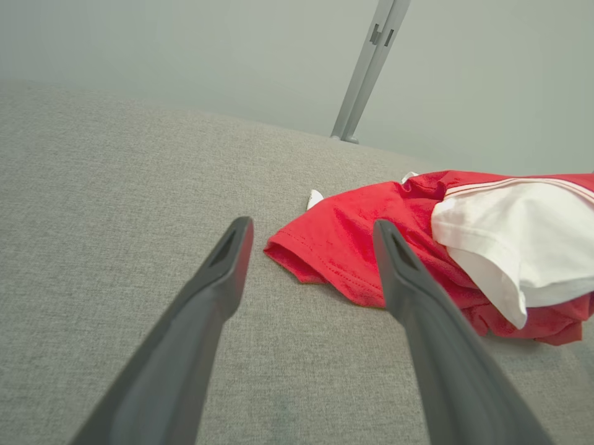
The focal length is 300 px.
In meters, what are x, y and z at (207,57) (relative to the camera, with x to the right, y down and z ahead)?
(-0.178, -0.329, 0.588)

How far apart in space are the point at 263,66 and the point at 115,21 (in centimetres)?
27.7

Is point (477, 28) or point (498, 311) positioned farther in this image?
point (477, 28)

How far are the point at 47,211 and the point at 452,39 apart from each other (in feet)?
2.567

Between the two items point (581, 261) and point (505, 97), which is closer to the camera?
point (581, 261)

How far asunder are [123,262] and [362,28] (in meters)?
0.632

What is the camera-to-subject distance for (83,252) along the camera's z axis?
0.187 metres

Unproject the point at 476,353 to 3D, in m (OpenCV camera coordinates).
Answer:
(0.037, 0.027, 0.061)

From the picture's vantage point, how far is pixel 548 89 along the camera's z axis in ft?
2.457

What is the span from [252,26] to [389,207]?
0.504 metres

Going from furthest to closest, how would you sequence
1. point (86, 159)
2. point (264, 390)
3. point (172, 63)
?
point (172, 63) > point (86, 159) > point (264, 390)

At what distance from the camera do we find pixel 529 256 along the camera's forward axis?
200mm

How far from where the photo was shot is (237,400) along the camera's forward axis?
0.513 ft

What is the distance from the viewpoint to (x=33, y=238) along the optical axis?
0.185 metres

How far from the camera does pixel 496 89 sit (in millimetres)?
732

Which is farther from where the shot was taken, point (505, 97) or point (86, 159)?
point (505, 97)

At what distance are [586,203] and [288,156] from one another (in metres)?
0.262

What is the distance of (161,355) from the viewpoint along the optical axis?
0.197 ft

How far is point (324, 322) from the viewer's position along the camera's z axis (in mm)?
198

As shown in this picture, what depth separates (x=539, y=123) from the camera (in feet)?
2.685

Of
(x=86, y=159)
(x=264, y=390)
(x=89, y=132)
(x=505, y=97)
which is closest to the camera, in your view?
(x=264, y=390)

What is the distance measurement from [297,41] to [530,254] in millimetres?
574

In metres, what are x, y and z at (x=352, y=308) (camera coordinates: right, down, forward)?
(0.039, 0.060, 0.211)
